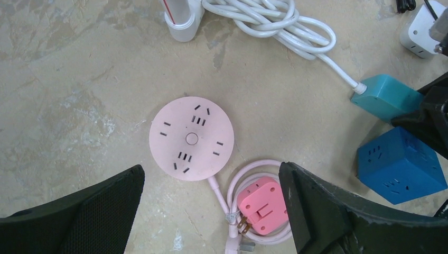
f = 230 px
> Reading the image from its top edge downward, does the white adapter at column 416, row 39 come after the plug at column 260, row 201?
no
> If the blue cube socket at column 400, row 172 stays put and the plug is nudged so they separate, which way is the plug nudged, left or right, as the camera sees it?
left
> Counting pixel columns from the left edge, does the plug sit in a lower-numbered column than the white adapter?
yes
> Where would you grab the white adapter, its right or left side, to pull it out toward the nearest side edge of the image?
right
> Suppose the camera faces due south. Is the round pink power socket at column 192, row 137 on the west or east side of the blue cube socket at column 400, row 172?
east
